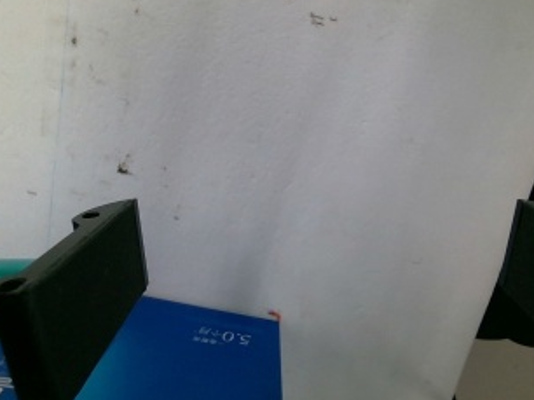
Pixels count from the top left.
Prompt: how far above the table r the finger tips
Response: 12.3 cm

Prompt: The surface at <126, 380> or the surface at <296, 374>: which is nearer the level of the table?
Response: the surface at <296, 374>

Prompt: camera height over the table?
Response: 23.1 cm

